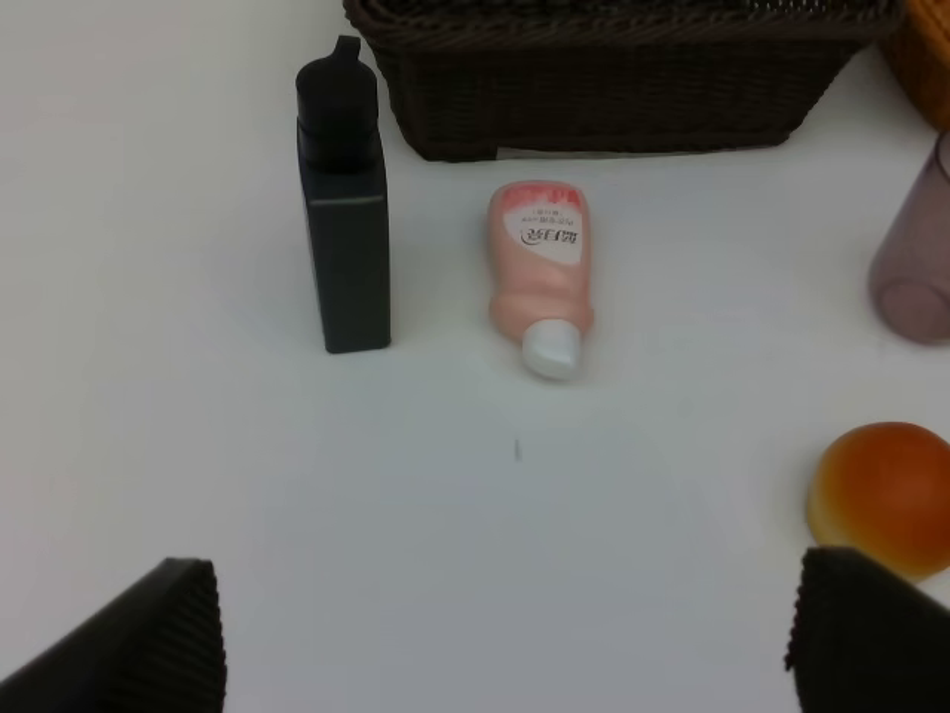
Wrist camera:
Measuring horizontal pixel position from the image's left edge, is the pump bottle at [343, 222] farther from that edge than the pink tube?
no
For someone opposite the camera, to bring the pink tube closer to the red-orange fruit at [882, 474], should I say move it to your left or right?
left
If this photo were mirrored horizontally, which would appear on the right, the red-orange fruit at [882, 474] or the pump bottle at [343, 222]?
the pump bottle
